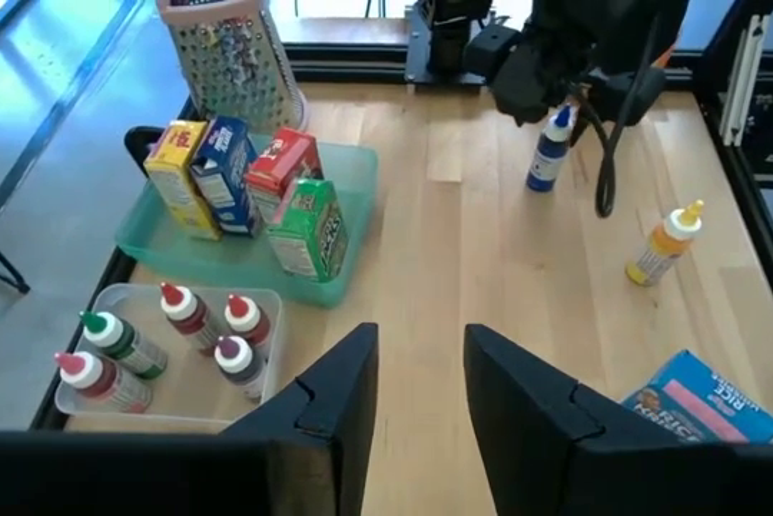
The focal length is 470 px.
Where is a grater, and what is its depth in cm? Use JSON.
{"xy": [231, 50], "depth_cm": 53.7}
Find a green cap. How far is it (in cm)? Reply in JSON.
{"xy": [93, 321], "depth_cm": 39.1}
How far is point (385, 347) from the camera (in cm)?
47.8
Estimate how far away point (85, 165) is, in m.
1.844
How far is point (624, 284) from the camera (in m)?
0.502
